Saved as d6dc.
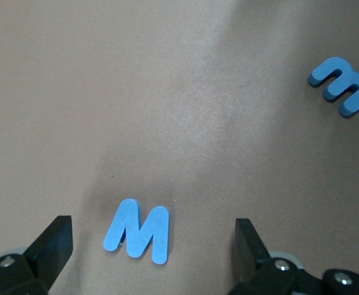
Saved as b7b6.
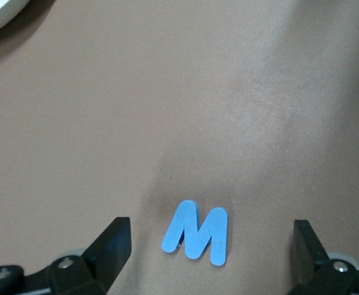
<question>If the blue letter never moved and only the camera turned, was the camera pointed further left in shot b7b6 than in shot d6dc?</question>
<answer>yes</answer>
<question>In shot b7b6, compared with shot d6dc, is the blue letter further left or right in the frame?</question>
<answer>right</answer>
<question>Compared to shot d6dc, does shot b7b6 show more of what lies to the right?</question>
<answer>no</answer>
